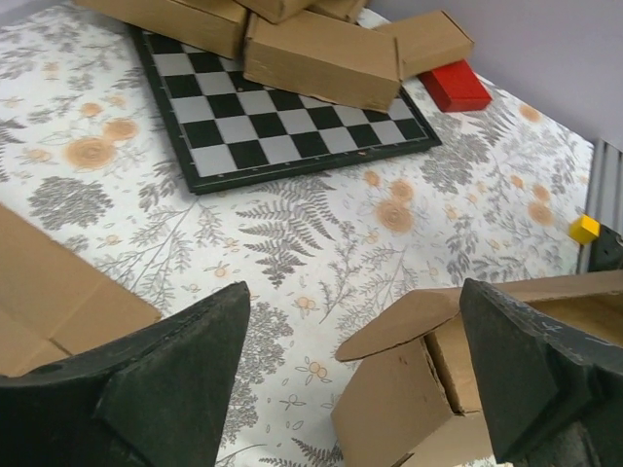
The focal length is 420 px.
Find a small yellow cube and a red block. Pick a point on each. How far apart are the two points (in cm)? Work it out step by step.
Small yellow cube: pixel (584, 231), depth ≈ 54.2 cm
Red block: pixel (458, 91), depth ≈ 61.0 cm
Difference across the image ≈ 25.3 cm
Depth difference = 61.0 - 54.2 = 6.8 cm
Distance = √(difference across the image² + depth difference²) = √(25.3² + 6.8²) = 26.2 cm
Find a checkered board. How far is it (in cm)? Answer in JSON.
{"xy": [254, 133], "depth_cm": 44.8}
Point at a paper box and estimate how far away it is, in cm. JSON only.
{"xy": [205, 23], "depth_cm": 45.9}
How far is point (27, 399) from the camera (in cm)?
5.0
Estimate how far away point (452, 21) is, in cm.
63.3
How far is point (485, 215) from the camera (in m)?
0.526
